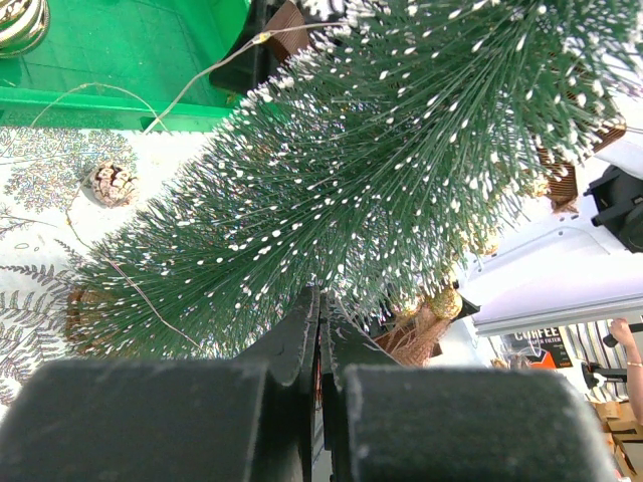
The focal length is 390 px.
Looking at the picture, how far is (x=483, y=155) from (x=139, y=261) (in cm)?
16.0

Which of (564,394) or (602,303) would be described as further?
(602,303)

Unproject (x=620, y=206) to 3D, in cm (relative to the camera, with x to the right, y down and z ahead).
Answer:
(30.2, -3.9, 39.3)

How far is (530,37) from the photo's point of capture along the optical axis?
12.4 centimetres

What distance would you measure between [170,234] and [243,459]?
6.57 inches

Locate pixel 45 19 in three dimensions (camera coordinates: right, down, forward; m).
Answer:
(-0.211, -0.172, 0.296)

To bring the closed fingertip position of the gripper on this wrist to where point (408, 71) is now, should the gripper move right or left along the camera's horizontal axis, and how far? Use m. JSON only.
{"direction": "right", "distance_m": 0.033}

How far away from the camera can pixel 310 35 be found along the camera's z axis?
36.1cm

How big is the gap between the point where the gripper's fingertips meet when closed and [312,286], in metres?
0.007

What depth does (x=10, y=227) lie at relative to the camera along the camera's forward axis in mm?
290

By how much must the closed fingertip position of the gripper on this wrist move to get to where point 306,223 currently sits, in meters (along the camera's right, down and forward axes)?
(-0.005, -0.028, 0.012)

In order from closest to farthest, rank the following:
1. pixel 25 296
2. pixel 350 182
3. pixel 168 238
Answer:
pixel 350 182
pixel 168 238
pixel 25 296

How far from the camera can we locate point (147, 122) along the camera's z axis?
1.288ft

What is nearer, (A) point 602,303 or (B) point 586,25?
(B) point 586,25

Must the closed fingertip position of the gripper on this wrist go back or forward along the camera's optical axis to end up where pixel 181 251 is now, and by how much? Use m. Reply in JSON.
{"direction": "forward", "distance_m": 0.031}

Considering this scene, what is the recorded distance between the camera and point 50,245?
1.008 feet

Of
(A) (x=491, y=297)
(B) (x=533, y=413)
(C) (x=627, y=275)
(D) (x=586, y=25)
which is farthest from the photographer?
(C) (x=627, y=275)

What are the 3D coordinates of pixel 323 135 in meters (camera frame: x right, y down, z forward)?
(0.000, -0.044, 0.156)

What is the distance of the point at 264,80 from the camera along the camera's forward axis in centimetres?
39.3

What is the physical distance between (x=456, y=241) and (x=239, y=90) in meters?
0.348

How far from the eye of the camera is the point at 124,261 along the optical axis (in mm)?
192

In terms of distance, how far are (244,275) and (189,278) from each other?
1.12 inches

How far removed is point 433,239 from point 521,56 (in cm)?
6.9

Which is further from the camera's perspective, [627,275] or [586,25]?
[627,275]

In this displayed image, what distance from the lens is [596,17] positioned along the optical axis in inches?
4.56

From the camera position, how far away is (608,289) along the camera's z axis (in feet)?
2.590
